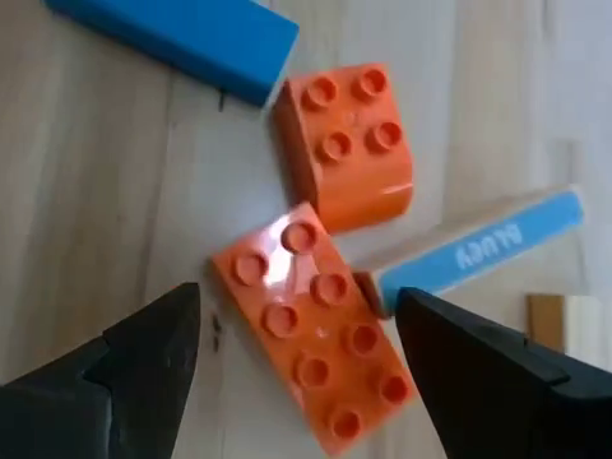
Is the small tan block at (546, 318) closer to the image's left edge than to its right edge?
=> No.
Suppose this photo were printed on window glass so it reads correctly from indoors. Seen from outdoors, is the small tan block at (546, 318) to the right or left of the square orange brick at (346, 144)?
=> Left.
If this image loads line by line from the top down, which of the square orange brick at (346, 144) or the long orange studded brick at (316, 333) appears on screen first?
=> The square orange brick.
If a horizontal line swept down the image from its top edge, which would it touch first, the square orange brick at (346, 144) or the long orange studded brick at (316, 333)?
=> The square orange brick.
